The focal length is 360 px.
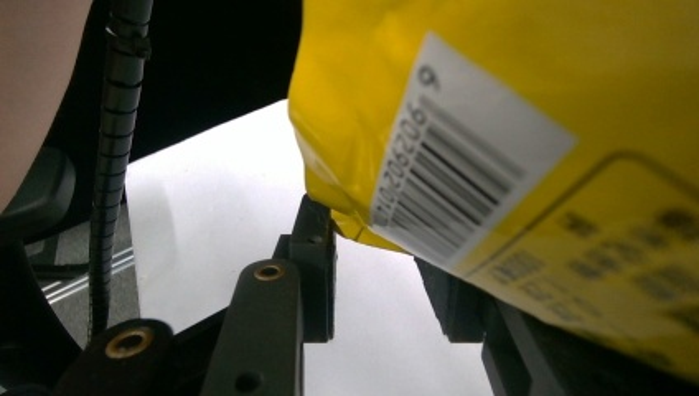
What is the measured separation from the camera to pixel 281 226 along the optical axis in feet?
0.927

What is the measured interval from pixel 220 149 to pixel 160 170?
0.062 metres

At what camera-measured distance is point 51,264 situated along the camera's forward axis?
1144mm

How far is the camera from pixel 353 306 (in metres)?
0.229

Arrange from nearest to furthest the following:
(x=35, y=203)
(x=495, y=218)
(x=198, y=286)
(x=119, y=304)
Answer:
(x=495, y=218) → (x=35, y=203) → (x=198, y=286) → (x=119, y=304)

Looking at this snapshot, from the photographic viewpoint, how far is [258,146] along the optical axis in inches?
14.06

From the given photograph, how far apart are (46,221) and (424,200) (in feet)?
0.784

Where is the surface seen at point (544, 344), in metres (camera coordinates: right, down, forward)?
(0.038, 0.028, 0.068)

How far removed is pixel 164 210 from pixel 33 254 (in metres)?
1.275

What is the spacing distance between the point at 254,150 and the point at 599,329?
0.328 m

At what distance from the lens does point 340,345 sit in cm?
21.3

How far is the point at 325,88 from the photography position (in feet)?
0.255

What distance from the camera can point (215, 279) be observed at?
0.260m

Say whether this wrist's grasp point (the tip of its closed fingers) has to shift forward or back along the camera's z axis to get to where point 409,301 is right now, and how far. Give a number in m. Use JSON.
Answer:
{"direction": "forward", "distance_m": 0.112}

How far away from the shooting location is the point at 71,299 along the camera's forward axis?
1079mm

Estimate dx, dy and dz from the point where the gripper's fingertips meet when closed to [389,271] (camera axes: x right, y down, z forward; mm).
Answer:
(19, 43, 129)

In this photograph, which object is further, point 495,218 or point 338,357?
point 338,357

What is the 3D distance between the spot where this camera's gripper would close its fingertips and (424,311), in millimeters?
129

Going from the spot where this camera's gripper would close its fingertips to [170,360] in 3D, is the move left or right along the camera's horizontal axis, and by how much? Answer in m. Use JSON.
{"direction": "left", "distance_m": 0.045}

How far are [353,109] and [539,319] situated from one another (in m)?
0.058

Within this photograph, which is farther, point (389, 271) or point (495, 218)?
point (389, 271)

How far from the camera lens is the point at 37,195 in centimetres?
21.0

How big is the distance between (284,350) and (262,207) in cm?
24.2

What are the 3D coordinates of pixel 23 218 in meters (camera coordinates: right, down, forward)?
(-0.186, 0.012, 0.204)

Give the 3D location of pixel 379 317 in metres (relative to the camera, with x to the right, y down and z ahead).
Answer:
(0.019, 0.074, 0.221)

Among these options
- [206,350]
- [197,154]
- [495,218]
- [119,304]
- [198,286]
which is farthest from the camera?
[119,304]
